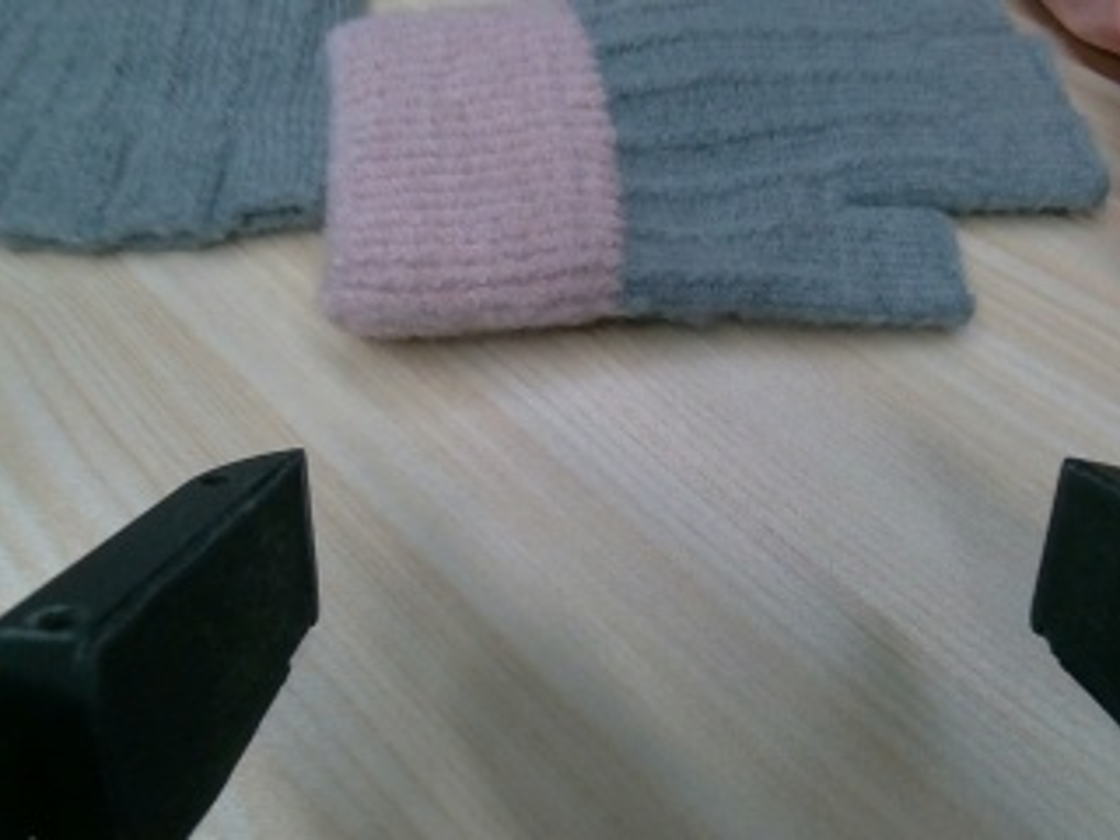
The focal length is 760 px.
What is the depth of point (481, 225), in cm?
13.6
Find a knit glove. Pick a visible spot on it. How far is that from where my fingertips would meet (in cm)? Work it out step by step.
Where the fingertips would meet: pixel (657, 464), depth ≈ 11.2 cm
Knit glove: pixel (694, 162), depth ≈ 15.8 cm
Forward = object depth − fingertip depth = 15.8 − 11.2 = 4.6 cm
Right of the fingertips ≈ 1.1 cm
Down from the fingertips ≈ -6.0 cm
Total distance = √(forward² + right² + down²) = √(4.6² + 1.1² + (-6.0)²) = 7.6 cm
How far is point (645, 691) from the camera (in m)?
0.12
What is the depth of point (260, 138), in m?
0.17
